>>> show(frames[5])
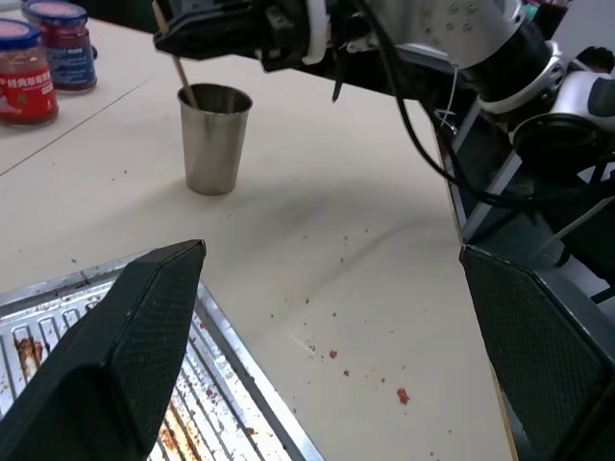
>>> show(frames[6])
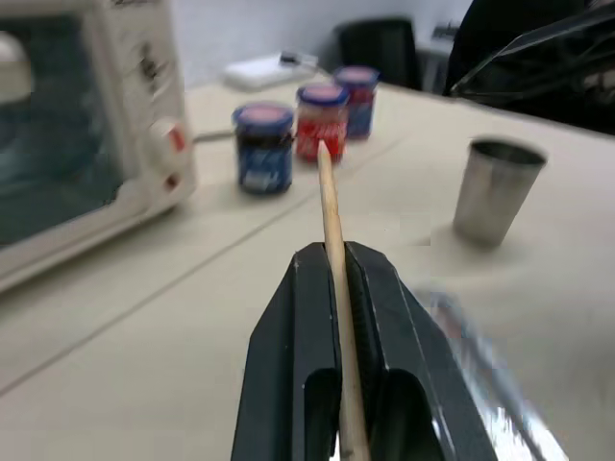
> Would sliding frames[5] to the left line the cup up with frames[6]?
No.
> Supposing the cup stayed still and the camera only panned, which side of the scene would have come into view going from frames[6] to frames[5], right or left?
Right.
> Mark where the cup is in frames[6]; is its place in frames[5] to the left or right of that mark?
Left.
